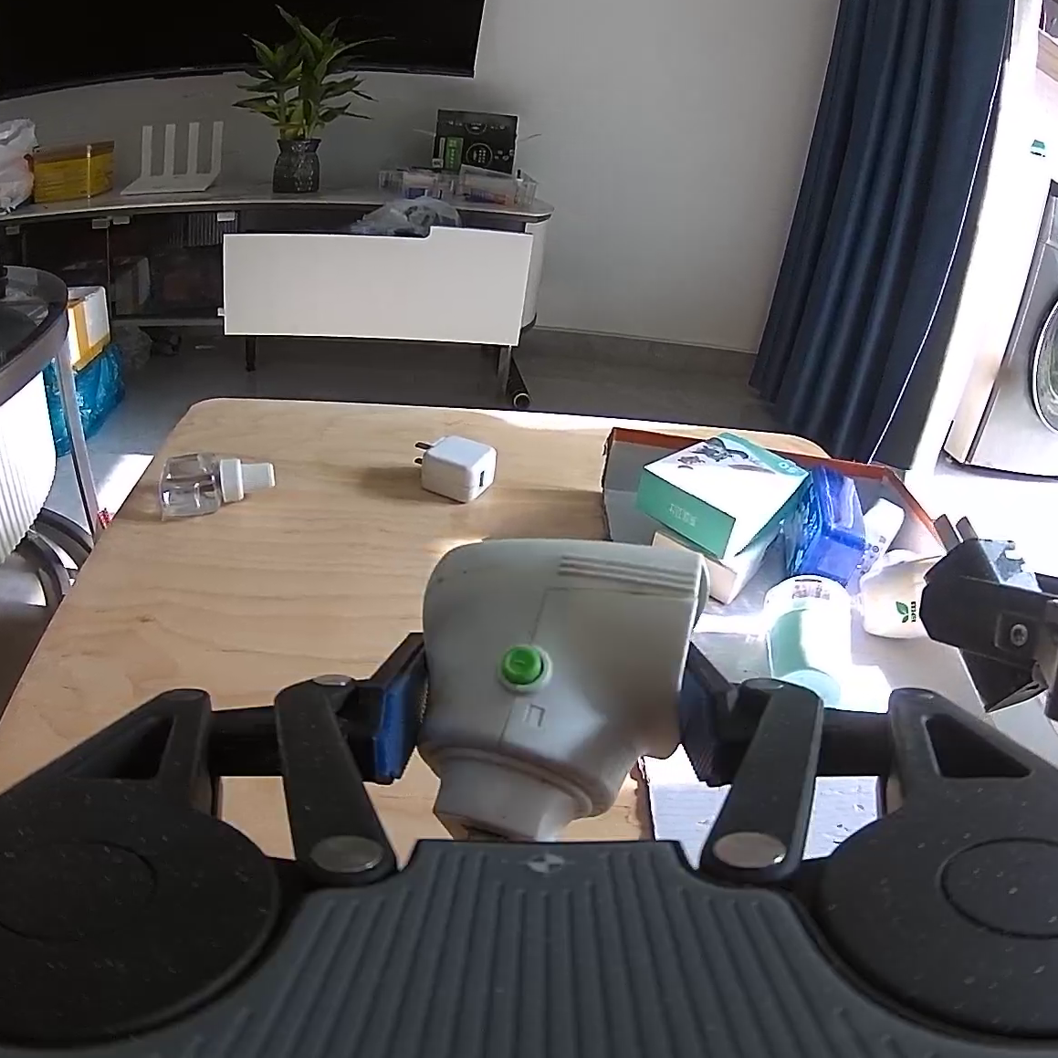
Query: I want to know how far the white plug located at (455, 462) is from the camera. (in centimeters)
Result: 38.2
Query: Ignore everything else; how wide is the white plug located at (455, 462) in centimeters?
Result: 4.3
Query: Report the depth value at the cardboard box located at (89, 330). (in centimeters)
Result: 96.9
